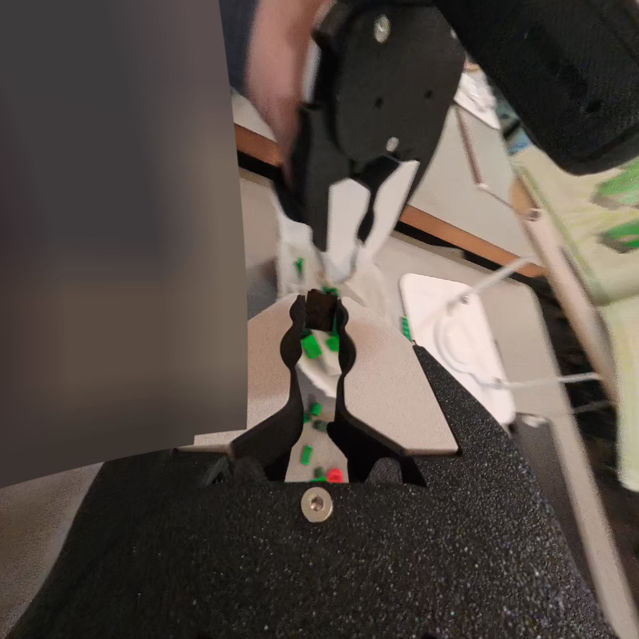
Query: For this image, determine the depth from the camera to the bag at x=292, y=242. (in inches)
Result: 8.7 inches
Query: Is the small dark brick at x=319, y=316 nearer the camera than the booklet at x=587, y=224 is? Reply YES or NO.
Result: YES
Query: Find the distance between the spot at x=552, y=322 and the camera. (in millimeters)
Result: 1868 millimeters
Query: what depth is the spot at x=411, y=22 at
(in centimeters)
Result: 9.2 centimeters
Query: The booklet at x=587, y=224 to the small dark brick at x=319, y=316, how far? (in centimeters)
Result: 28.5 centimeters
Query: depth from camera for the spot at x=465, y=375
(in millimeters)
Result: 384 millimeters
